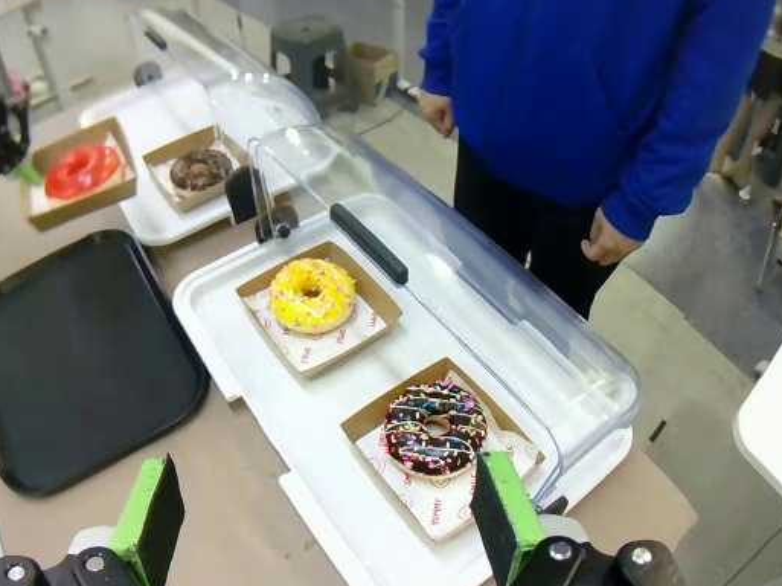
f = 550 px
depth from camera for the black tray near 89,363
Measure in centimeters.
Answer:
Roughly 58.3 cm from the viewpoint.
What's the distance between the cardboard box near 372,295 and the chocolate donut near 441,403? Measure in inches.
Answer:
Just about 6.4 in.
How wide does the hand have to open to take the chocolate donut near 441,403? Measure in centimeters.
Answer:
Maybe 9.4 cm.
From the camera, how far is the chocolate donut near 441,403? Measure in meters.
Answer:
I'd say 0.490 m.
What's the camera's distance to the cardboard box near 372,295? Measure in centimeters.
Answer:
Maybe 60.4 cm.
